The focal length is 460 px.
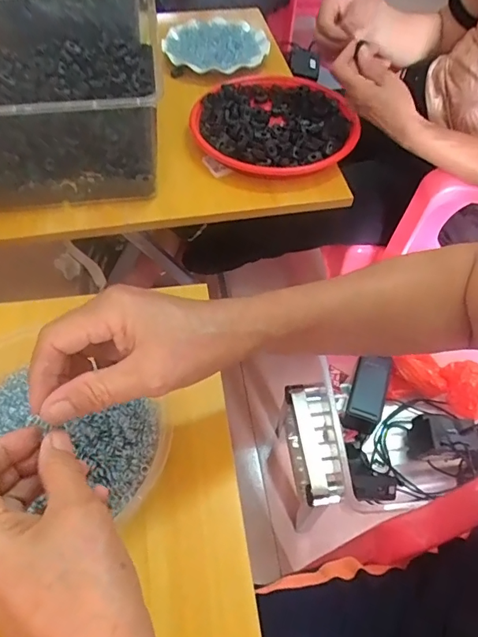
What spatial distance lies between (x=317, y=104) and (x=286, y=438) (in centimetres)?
59.9

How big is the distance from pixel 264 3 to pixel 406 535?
1528 mm

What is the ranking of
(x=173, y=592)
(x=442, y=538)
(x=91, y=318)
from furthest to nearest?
(x=442, y=538), (x=173, y=592), (x=91, y=318)

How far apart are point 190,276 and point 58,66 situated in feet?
1.388

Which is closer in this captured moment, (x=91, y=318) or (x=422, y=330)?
(x=91, y=318)

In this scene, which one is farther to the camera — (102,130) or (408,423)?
(408,423)

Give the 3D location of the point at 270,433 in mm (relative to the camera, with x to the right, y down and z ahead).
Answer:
(64, 234, 939)

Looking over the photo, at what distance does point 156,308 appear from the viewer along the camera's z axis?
0.879 ft

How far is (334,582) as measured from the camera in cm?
41.8

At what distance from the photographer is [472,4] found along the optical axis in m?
0.746

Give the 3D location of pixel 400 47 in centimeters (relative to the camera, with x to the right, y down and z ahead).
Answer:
(27.0, -45.4, 77.0)

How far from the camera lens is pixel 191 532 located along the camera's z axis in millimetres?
341

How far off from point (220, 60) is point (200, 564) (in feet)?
2.542

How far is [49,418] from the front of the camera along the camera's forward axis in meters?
0.262

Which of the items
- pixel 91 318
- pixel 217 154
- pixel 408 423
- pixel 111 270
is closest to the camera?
pixel 91 318

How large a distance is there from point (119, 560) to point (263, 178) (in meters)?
0.514

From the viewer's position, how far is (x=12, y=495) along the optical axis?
0.259m

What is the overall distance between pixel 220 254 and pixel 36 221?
1.510 ft

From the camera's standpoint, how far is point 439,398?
74.0 centimetres

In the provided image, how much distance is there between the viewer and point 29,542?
0.203 meters

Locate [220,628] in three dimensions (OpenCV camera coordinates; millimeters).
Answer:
(-12, 209, 310)

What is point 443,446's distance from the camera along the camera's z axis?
2.067ft

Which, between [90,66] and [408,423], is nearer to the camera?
[90,66]
